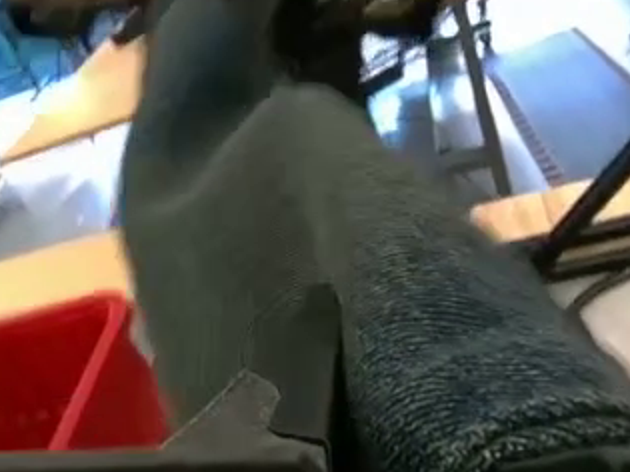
how far away is the spot at pixel column 305, row 171 from the camera in this shot
(Unit: mm) Answer in a sentence.
The z-distance from the camera to the spot at pixel column 305, row 171 is 140 mm.
Could you estimate how far the denim at column 449, row 393 is from the camera (mm)? Answer in a sentence.
From the look of it, the denim at column 449, row 393 is 70 mm from the camera.
Are the camera and the spot at pixel column 529, row 15 less than 7000 mm apart?
yes
